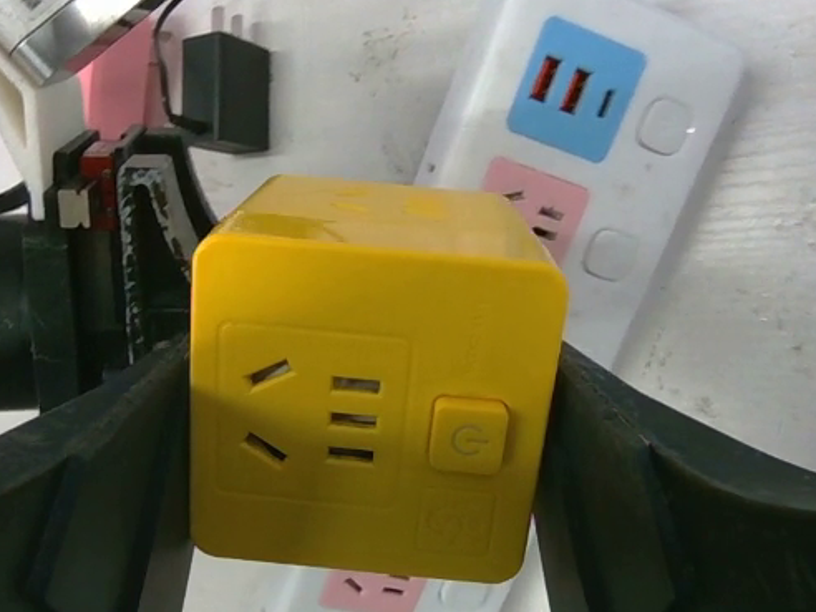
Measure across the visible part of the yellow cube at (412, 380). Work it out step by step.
Real size ≈ 5.5 cm
Opposite edges: (192, 361), (550, 393)
Size in pixels = √((550 − 192)² + (393 − 361)²) = 359 px
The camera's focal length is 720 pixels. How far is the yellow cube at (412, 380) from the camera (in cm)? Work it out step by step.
Distance from the camera = focal length × real size / size in pixels = 720 × 5.5 / 359 = 11.0 cm
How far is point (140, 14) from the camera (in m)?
0.168
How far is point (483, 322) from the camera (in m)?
0.106
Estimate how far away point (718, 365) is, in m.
0.238
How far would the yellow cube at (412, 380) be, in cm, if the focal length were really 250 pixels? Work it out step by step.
Distance from the camera = focal length × real size / size in pixels = 250 × 5.5 / 359 = 3.8 cm
